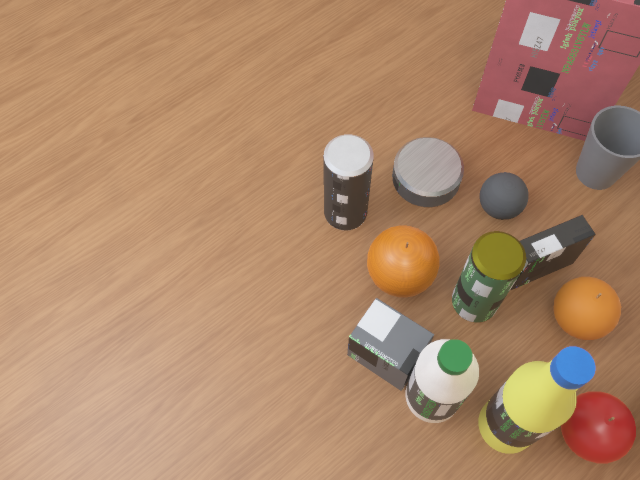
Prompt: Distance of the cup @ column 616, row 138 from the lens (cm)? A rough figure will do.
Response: approx. 86 cm

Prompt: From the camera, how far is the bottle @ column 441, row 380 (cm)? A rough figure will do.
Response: approx. 65 cm

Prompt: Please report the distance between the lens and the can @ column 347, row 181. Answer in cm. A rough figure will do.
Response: approx. 75 cm

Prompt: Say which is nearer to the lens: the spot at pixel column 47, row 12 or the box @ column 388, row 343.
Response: the box @ column 388, row 343

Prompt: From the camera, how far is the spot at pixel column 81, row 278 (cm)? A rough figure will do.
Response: approx. 83 cm

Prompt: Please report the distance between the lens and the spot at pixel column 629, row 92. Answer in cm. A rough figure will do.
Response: approx. 94 cm

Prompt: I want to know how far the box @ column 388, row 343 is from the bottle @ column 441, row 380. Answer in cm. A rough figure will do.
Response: approx. 9 cm

